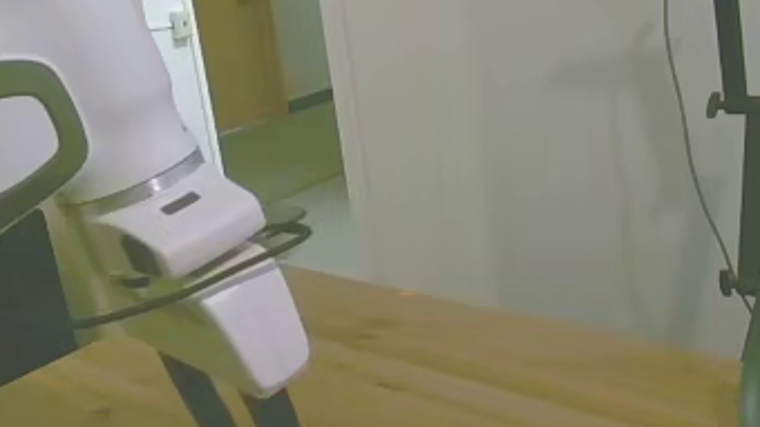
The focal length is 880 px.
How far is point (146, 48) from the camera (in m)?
0.478
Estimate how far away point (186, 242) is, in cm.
44.5
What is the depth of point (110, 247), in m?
0.476
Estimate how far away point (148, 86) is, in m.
0.475
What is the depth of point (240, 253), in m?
0.466
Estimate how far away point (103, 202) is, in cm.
47.2
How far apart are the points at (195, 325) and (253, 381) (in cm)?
5.5
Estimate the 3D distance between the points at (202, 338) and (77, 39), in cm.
17.7
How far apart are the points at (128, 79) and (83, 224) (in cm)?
8.6
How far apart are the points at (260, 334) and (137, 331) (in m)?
0.166
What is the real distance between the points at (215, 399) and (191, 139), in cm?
19.8
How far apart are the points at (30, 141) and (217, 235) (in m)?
0.102
